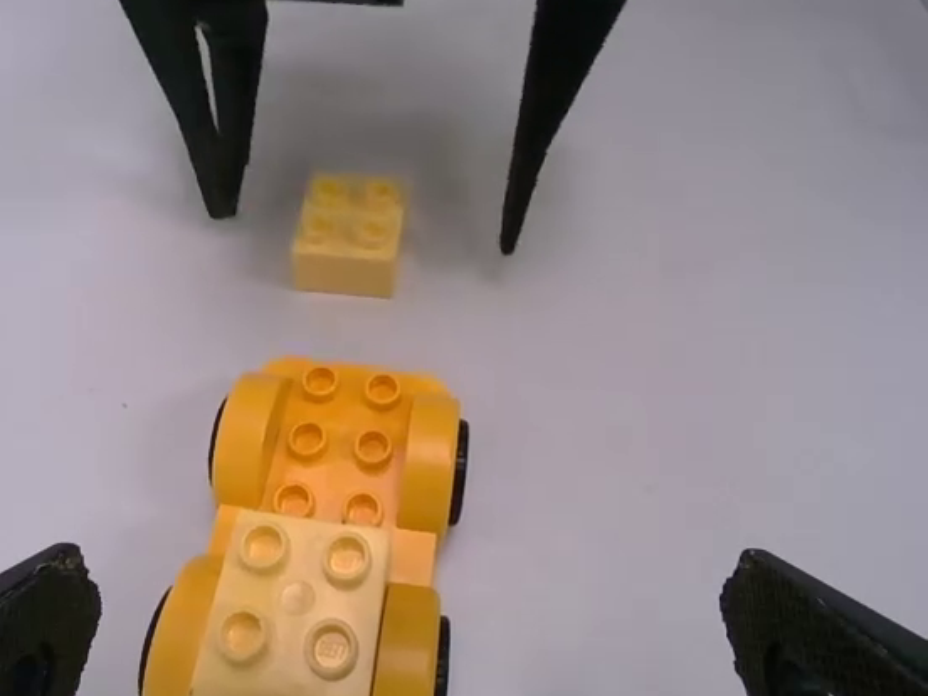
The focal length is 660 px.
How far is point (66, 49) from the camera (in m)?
0.282
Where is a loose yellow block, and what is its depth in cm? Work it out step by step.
Position in the image: (348, 236)
Edges: (341, 293), (355, 175)
Size in pixels = sqrt((355 - 341)^2 + (293 - 175)^2) = 119 px
Actual size ≈ 3.9 cm
Depth = focal length * actual size / size in pixels = 660 * 3.9 / 119 = 21.6 cm
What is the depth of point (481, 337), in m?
0.205
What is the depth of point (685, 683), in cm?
15.3
